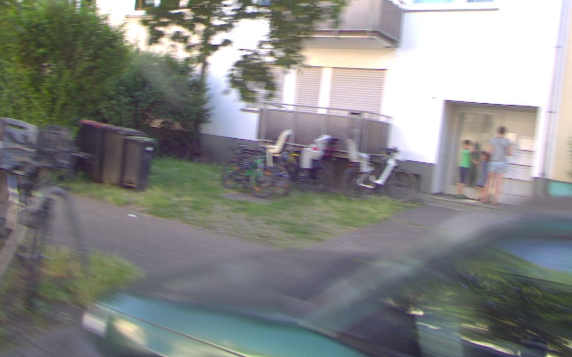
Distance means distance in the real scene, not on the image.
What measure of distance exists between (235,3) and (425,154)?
25.9ft

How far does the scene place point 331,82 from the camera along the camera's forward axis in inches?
541

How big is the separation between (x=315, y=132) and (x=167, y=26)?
8067 millimetres

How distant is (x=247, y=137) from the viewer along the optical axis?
593 inches

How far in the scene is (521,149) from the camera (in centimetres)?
1245

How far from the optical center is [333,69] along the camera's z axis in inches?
540

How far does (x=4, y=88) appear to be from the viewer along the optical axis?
8.67m

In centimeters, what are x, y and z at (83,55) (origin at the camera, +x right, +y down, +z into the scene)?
(-343, -201, 858)

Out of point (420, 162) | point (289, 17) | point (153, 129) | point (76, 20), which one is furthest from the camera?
point (153, 129)

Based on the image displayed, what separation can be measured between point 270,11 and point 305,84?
8307 mm

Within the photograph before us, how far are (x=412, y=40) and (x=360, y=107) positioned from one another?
2.06 meters

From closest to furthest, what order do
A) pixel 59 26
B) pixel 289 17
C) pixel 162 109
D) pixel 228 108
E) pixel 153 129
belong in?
1. pixel 289 17
2. pixel 59 26
3. pixel 162 109
4. pixel 228 108
5. pixel 153 129

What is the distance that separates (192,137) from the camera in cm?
1607

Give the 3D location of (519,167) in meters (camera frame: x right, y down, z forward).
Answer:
(5.58, -0.26, 12.49)

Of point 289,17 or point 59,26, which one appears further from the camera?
point 59,26

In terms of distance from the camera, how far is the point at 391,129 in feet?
42.2

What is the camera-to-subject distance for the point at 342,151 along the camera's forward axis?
1207 centimetres

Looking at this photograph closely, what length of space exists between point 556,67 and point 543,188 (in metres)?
2.44

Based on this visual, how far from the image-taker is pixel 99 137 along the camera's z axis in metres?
9.53

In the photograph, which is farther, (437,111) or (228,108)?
(228,108)

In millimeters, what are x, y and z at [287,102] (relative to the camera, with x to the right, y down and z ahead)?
(31, -2068, 14373)

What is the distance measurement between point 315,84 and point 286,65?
8.09m

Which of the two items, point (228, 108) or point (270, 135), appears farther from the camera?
point (228, 108)
